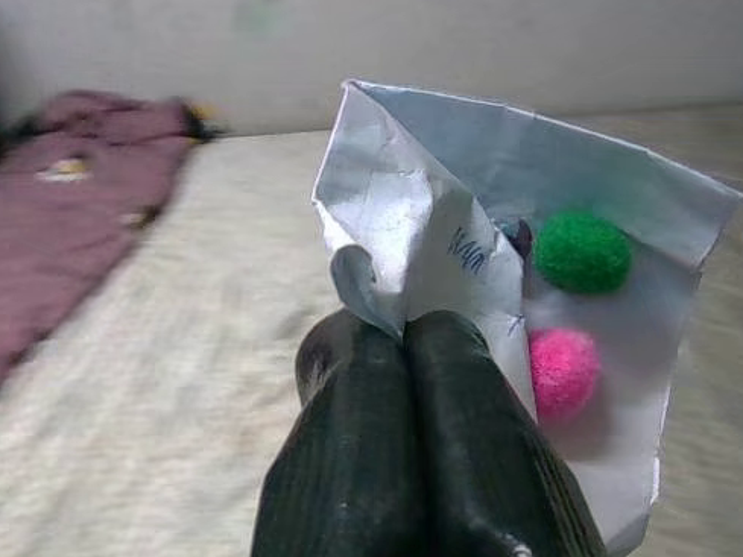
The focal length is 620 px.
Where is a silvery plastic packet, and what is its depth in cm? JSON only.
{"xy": [421, 170], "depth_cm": 11.1}
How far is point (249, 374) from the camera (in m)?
0.71
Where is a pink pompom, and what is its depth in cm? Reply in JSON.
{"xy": [567, 368], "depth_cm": 13.0}
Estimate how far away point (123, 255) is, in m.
0.98
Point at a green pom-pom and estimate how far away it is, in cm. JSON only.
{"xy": [584, 257], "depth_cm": 13.0}
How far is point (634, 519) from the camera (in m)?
0.13
